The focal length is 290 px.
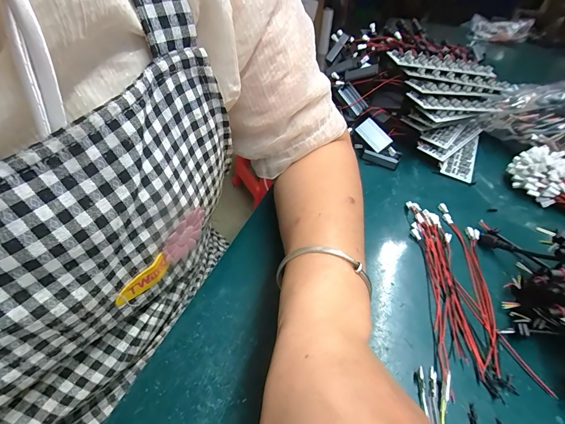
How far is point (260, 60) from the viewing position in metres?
0.204

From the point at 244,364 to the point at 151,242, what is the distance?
111mm

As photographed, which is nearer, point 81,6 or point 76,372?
point 81,6

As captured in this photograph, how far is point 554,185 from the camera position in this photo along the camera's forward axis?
14.14 inches

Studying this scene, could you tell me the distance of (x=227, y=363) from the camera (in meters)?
0.206

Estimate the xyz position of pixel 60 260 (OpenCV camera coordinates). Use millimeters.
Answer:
(-96, 21, 126)

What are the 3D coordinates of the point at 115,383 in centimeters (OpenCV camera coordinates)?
(-12.0, 12.3, 20.9)

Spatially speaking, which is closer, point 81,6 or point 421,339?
point 81,6

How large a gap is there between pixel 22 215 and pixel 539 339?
13.37 inches

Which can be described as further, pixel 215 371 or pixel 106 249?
pixel 215 371

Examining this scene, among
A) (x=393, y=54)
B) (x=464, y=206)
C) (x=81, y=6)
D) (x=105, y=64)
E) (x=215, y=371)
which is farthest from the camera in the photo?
(x=393, y=54)

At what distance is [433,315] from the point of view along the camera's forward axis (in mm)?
248

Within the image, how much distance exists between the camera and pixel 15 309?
0.119 meters

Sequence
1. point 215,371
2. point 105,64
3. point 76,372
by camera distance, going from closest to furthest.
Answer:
point 105,64 < point 76,372 < point 215,371

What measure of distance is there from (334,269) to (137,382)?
150 millimetres

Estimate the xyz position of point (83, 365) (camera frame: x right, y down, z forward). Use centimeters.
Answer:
(-11.7, 9.0, 17.1)

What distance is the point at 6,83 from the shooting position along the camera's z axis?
0.108 metres

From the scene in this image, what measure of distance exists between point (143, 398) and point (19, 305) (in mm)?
107

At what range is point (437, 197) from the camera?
367 millimetres

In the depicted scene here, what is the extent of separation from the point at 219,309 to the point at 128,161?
144 millimetres

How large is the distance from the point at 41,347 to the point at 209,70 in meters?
0.166

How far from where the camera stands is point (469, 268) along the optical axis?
0.940 feet

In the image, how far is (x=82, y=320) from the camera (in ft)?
0.474
